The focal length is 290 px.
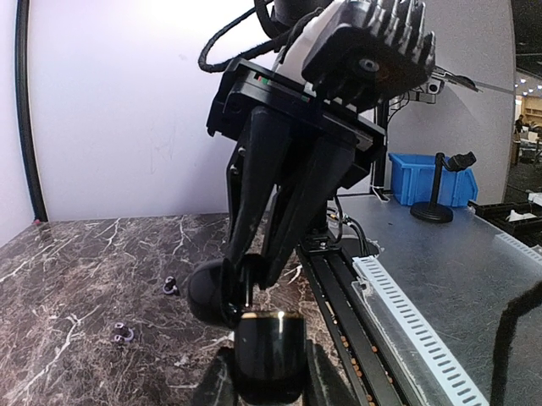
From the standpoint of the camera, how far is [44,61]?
1.930ft

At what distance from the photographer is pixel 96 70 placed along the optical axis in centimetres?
62.2

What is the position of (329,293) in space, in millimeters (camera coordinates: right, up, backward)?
(91, -125, -391)

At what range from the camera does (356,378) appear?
0.248 meters

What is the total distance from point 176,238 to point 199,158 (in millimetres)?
245

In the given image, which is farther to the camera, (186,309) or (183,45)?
(183,45)

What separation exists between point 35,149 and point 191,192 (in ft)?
1.679

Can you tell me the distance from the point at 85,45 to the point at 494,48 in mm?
1526

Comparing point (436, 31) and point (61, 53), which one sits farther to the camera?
point (436, 31)

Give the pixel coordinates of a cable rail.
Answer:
(406,321)

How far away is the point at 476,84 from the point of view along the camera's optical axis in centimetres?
89.7

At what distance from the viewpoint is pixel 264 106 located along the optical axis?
5.30 inches

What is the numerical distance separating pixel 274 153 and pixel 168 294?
335 mm

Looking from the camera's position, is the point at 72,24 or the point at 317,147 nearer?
the point at 317,147

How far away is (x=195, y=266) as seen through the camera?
1.543 feet

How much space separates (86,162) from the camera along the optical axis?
0.701m

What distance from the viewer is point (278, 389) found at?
6.7cm

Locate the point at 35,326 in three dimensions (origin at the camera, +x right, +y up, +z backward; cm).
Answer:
(-32.0, -17.1, -29.4)
